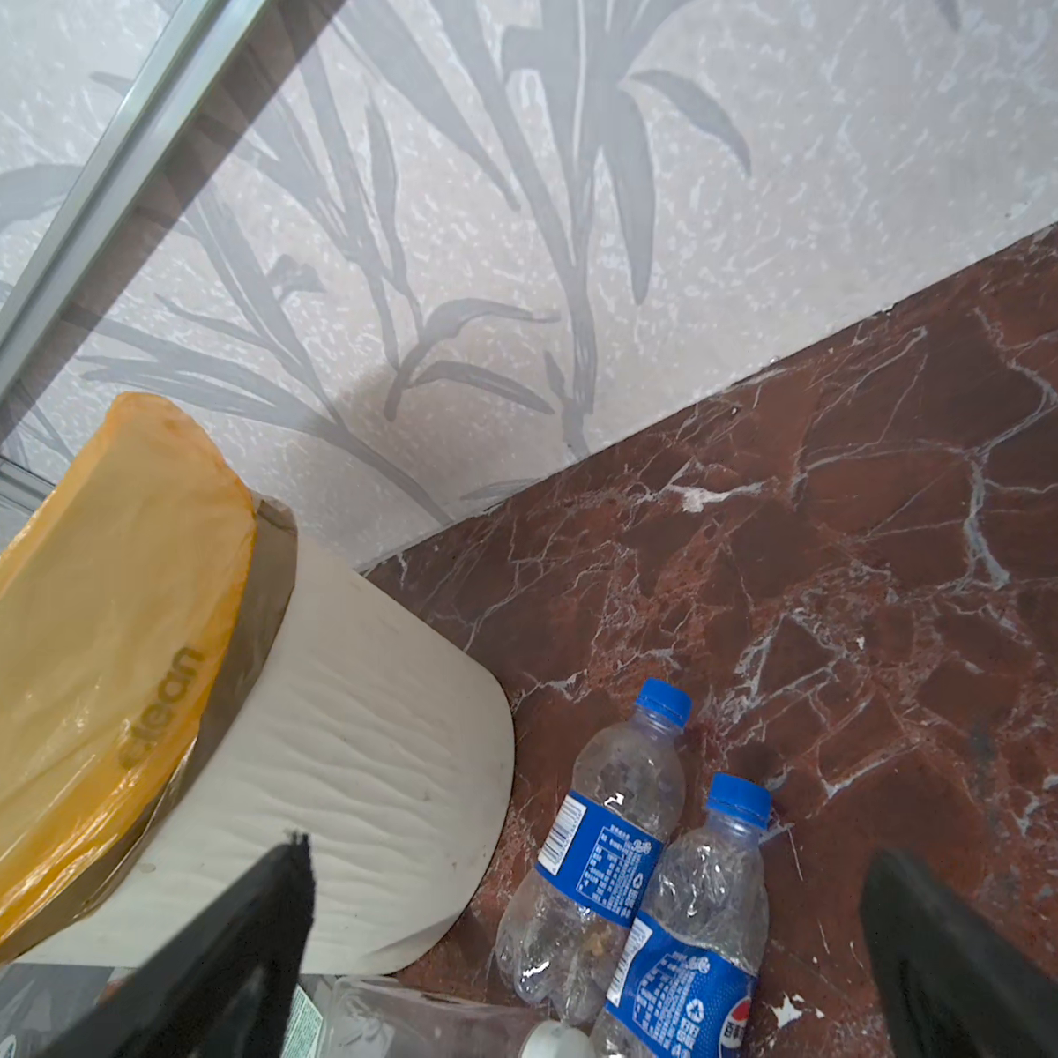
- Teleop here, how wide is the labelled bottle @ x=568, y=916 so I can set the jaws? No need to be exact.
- 0.05 m
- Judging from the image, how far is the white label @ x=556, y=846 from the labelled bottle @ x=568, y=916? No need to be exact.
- 0.03 m
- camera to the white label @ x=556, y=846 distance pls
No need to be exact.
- 0.31 m
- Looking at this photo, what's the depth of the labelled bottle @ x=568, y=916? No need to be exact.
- 0.29 m
